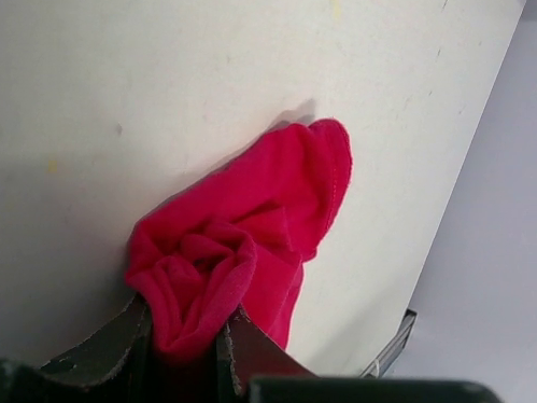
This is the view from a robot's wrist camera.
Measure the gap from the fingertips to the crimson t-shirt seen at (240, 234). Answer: about 0.027 m
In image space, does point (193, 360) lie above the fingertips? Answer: no
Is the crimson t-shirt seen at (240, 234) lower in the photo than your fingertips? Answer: no
